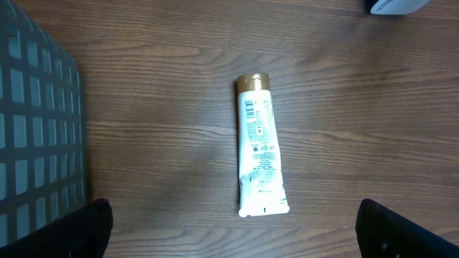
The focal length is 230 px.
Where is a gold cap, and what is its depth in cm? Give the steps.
Position in the image: (254, 82)
Endpoints: (237, 84), (269, 80)
Size in pixels = sqrt((269 - 237)^2 + (84 - 80)^2) = 32 px
Physical size ≈ 4.6 cm
Distance = focal length * physical size / size in pixels = 230 * 4.6 / 32 = 33.1 cm
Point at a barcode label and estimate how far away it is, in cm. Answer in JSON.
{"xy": [249, 104], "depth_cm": 33.0}
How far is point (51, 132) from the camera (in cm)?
22.6
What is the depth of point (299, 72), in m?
0.39
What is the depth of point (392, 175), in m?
0.40
